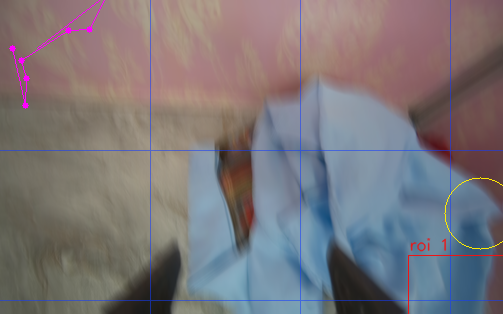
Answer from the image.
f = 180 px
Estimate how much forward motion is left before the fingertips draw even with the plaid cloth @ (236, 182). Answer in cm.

16.2 cm

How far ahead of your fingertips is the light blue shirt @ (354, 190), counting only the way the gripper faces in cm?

7.8 cm

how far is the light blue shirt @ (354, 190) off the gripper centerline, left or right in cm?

10.2 cm to the right

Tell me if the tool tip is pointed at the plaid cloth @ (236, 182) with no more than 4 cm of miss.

no

